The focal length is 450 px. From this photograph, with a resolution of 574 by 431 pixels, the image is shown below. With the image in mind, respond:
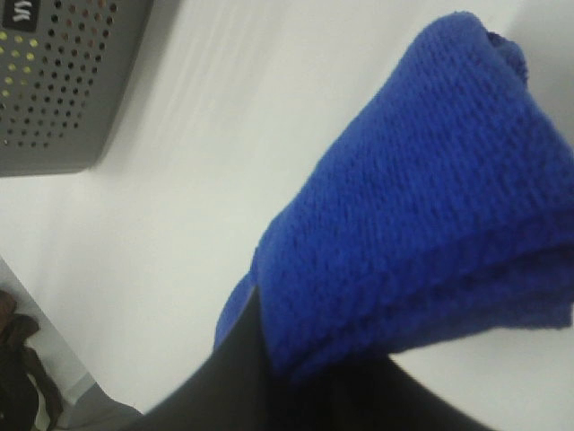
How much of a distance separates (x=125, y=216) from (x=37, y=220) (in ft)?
0.490

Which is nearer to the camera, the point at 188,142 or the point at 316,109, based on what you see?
the point at 316,109

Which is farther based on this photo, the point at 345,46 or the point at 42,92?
the point at 42,92

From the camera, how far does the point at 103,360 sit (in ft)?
1.479

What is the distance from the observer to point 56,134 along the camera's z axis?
381 millimetres

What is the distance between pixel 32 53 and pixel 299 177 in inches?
8.31

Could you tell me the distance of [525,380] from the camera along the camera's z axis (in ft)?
0.804

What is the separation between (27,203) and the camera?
20.21 inches

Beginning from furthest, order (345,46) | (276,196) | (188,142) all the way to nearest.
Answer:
1. (188,142)
2. (276,196)
3. (345,46)

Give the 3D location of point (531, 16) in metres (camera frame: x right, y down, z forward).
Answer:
(0.126, -0.094, 0.233)

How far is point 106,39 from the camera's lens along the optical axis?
36.5cm

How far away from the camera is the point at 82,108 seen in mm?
385

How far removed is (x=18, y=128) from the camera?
35.1 centimetres

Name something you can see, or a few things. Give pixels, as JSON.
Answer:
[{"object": "towel", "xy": [421, 233]}]

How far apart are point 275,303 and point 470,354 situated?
21.4cm

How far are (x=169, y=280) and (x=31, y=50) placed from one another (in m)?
0.207

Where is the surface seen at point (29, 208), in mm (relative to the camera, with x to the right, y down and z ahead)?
(-292, 10, 513)

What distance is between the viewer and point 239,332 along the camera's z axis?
0.091m
